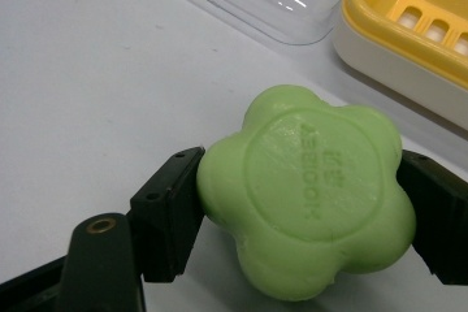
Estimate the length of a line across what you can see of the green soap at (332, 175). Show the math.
True size ≈ 5.7 cm
Edges: (216, 223), (400, 148)
Size in pixels = √((400 − 216)² + (223 − 148)²) = 199 px
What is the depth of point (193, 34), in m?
0.160
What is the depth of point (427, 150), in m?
0.138
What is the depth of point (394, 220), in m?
0.070
